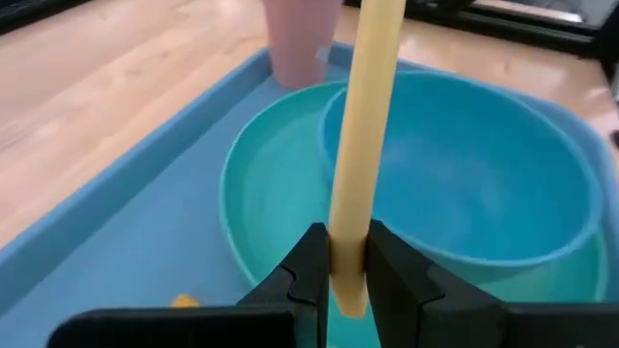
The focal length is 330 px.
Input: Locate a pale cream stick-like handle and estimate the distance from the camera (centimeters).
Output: (361, 142), 9.1 centimetres
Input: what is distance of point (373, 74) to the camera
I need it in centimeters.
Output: About 8.8 centimetres.
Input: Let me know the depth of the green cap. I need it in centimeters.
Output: I can't find the green cap in this picture.
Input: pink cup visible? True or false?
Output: True.
